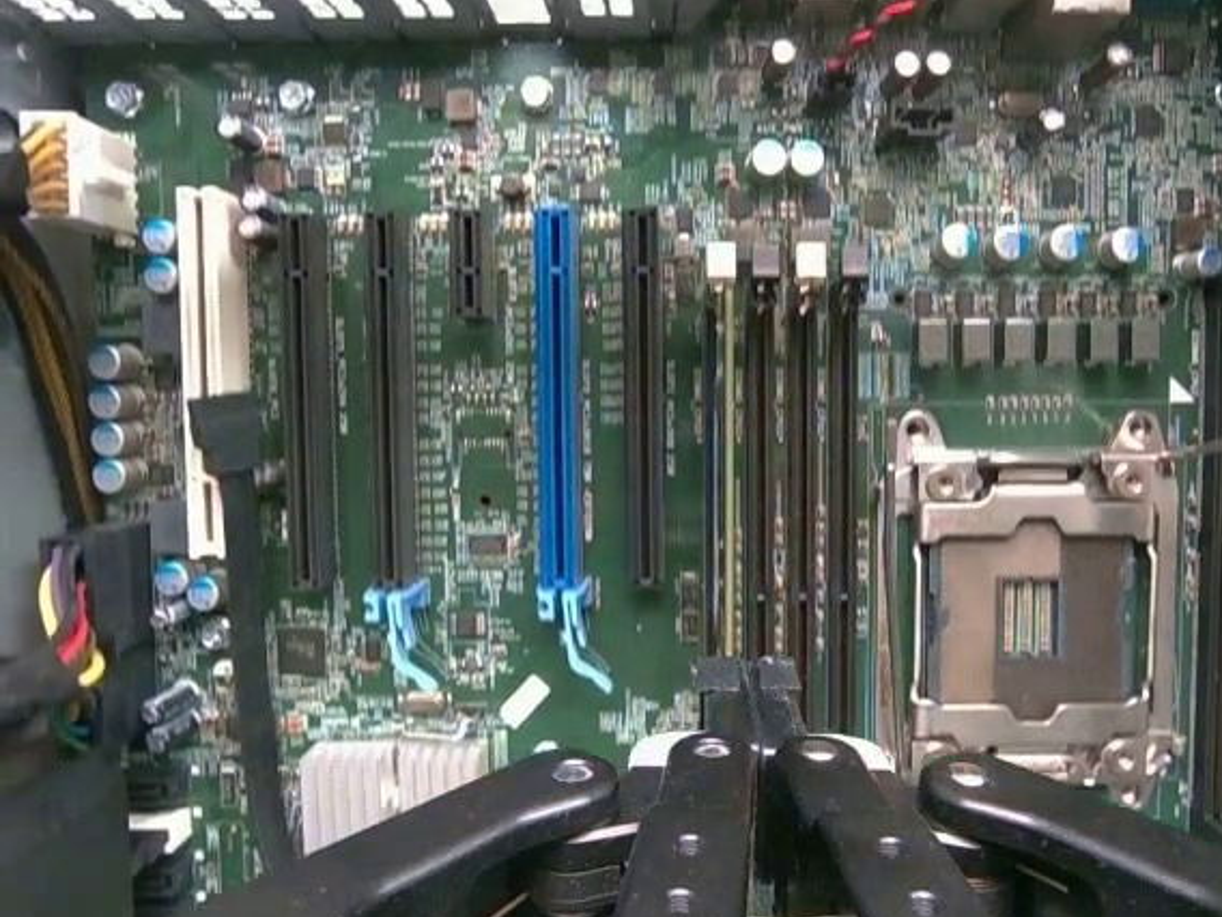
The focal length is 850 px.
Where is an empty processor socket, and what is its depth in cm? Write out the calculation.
Position in the image: (1035, 608)
Opposite edges: (921, 609), (1174, 604)
Apparent span = sqrt((1174 - 921)^2 + (609 - 604)^2) = 253 px
Real span ≈ 6.5 cm
Depth = focal length * real span / apparent span = 850 * 6.5 / 253 = 21.8 cm
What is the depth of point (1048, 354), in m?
0.204
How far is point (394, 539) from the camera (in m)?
0.204
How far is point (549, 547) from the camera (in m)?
0.204
